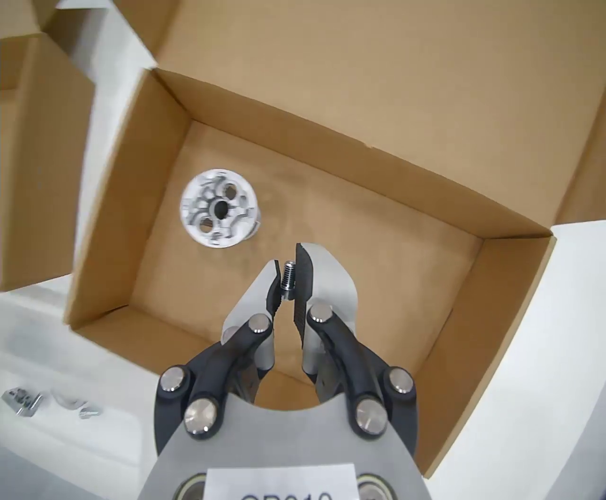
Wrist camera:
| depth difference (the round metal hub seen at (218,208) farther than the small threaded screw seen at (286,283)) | 5cm |
